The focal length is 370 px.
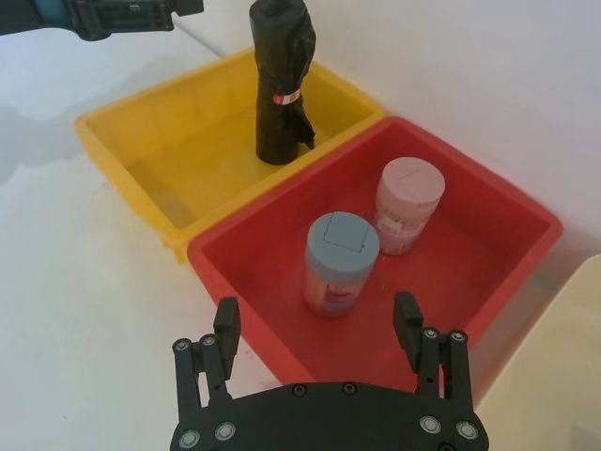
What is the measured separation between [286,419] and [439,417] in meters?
0.043

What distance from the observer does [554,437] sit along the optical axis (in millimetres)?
264

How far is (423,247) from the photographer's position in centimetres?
34.8

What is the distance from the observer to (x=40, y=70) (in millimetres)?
481

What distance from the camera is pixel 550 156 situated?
0.935ft

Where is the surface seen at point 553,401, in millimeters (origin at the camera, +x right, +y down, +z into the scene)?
(191, 134, 277)

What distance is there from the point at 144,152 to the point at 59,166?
3.48 inches

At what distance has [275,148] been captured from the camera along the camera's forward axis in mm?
382

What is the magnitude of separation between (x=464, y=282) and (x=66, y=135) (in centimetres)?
44.7

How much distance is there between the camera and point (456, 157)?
330 mm

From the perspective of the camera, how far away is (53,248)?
1.089 feet

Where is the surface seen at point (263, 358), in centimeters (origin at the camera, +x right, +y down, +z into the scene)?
(-2.4, 8.2, 22.5)

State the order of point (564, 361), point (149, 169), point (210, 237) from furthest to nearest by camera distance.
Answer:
point (149, 169) → point (564, 361) → point (210, 237)

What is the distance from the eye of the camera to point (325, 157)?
1.046ft

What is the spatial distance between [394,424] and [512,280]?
0.197 m

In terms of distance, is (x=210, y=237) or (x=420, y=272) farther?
(x=420, y=272)

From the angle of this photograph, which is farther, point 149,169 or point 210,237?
point 149,169

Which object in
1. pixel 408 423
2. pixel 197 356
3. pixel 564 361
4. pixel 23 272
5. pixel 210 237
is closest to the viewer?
pixel 408 423

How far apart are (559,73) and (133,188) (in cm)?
32.2

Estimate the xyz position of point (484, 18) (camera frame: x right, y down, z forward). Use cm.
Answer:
(13.4, -15.2, 26.8)

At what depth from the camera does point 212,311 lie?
0.991 ft

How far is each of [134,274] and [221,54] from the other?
374 mm

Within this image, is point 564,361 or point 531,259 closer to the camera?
point 531,259
